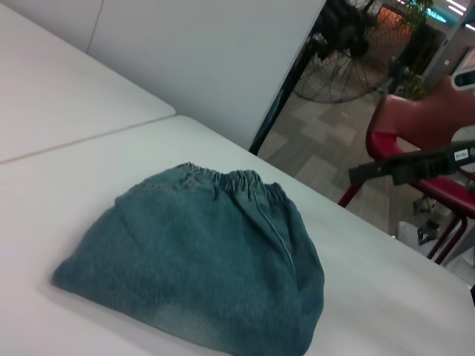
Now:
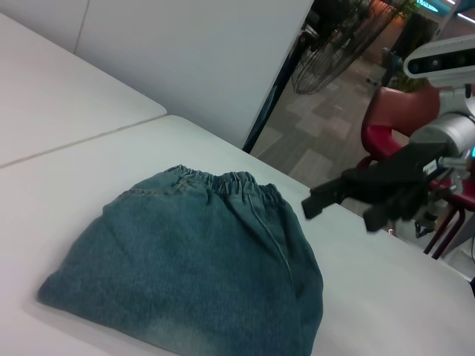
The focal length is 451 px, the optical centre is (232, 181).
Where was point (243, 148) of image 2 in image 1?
[250, 149]
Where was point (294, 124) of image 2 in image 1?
[299, 130]
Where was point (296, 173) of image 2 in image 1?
[301, 177]
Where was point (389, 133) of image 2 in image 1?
[394, 140]
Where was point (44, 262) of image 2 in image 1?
[58, 248]
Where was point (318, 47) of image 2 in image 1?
[325, 54]
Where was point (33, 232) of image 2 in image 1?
[48, 220]
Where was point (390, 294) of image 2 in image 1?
[389, 294]
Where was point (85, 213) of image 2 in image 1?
[97, 205]
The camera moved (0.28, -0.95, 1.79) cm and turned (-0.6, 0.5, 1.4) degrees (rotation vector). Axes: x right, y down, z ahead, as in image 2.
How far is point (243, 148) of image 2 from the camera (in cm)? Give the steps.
Same point in image 1: (250, 149)
Lens distortion: small
Without the rotation = (250, 149) rotated by (0.6, -0.5, -1.4) degrees = (245, 144)
Parallax in y = 144 - 148 = -4 px, too small to triangulate
Estimated depth ≈ 87.4 cm
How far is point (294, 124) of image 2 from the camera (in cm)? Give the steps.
Same point in image 1: (299, 130)
Lens distortion: small
Without the rotation = (299, 130) rotated by (0.6, -0.5, -1.4) degrees = (294, 124)
Parallax in x = 294 - 294 = 0 px, too small to triangulate
Estimated depth ≈ 355.1 cm
